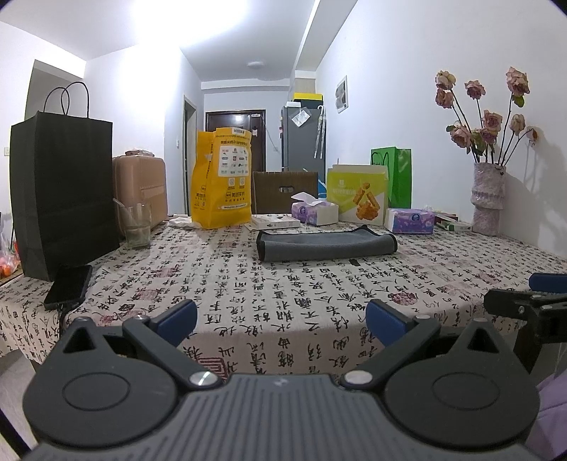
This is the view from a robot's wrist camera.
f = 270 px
If I'm looking through this camera, how far away is point <296, 116>? No need to be exact.
321cm.
What's the camera's distance to the phone? No need to be exact.
The depth is 32cm.
What depth would a depth sensor at the camera report for the yellow bag? No need to be exact.
75cm from the camera.
Tell me if the patterned tablecloth at pixel <284, 294> is farther away than point <325, 81>.
No.
